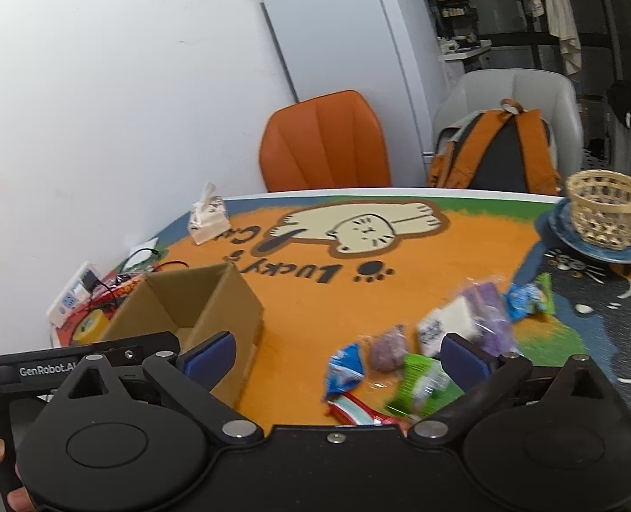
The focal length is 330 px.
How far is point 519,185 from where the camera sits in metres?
0.623

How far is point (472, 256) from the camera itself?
0.383m

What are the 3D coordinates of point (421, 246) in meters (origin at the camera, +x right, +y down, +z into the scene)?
(0.145, -0.014, 0.435)

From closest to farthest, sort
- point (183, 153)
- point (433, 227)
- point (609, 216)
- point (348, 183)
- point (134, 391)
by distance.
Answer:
point (134, 391), point (609, 216), point (433, 227), point (183, 153), point (348, 183)

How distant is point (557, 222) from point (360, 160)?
2.824 feet

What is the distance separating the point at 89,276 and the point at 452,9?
315.8cm

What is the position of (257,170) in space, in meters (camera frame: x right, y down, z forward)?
(-0.220, -0.321, 1.194)

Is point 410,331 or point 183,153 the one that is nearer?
point 410,331

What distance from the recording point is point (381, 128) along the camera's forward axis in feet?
3.416

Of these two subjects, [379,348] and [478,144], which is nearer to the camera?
[379,348]

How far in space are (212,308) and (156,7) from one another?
3.486ft

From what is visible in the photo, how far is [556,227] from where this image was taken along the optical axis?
0.320m

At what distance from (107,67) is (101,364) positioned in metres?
1.007

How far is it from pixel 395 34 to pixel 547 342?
3.466ft

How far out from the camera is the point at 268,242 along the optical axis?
598mm

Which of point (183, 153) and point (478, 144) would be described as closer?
point (478, 144)

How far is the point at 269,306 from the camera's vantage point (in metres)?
0.438

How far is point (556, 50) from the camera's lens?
1.835 metres

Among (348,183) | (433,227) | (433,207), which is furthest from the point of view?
(348,183)

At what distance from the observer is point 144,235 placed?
88.9 cm

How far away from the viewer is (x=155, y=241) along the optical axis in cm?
83.8

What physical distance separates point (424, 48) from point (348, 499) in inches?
52.83

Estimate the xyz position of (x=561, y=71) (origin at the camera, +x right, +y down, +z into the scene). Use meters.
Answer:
(2.038, -1.574, 1.840)
